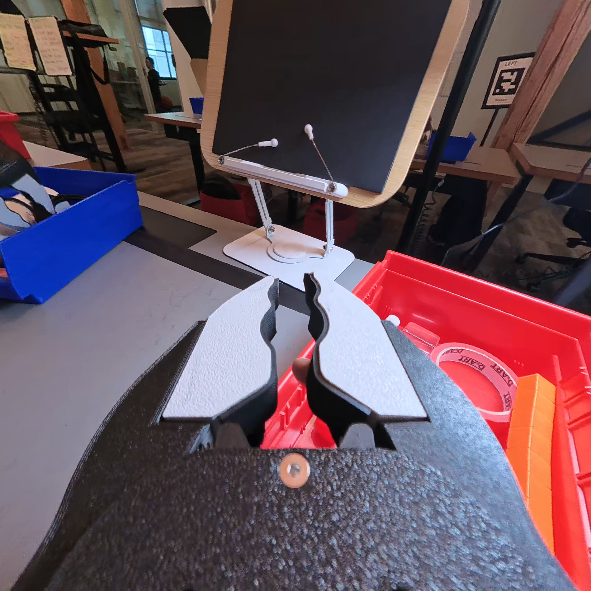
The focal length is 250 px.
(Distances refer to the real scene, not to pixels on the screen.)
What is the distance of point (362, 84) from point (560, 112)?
5.513 meters

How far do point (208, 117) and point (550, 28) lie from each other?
7.793 ft

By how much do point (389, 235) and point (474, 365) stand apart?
6.719 ft

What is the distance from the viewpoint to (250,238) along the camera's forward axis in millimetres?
529

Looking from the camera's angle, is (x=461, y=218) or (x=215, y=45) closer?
(x=215, y=45)

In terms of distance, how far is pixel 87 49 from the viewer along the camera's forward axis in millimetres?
2436

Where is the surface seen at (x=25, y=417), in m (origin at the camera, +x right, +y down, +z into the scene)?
(-0.262, 0.118, 0.243)

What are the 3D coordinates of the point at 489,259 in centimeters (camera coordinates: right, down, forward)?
(149.2, -27.6, 193.3)

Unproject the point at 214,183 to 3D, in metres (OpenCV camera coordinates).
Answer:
(-0.584, -0.806, 1.797)

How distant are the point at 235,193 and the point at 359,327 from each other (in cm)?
196.6

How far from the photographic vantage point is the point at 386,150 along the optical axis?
0.295 metres

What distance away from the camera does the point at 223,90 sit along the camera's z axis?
0.379m

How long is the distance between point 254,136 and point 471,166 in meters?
1.283

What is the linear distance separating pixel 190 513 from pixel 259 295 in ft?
0.246

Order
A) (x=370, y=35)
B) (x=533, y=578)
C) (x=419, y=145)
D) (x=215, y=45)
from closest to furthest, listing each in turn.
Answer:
(x=533, y=578), (x=370, y=35), (x=215, y=45), (x=419, y=145)

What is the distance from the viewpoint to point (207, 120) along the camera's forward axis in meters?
0.408

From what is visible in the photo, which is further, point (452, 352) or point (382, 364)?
point (452, 352)

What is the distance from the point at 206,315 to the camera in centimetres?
35.8

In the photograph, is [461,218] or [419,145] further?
[461,218]

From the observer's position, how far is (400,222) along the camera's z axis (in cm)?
238.3

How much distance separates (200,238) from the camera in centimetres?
52.5

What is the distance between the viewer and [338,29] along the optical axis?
11.59 inches

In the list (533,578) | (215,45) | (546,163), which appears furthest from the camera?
(546,163)
